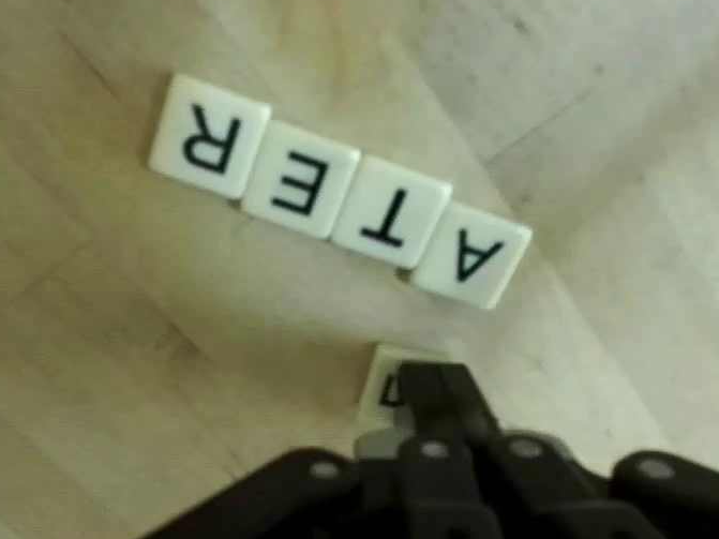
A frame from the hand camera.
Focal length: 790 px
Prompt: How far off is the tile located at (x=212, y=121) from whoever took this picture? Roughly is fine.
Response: It's 14 centimetres away.

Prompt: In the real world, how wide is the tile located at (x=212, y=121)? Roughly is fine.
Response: Somewhere near 2 centimetres.

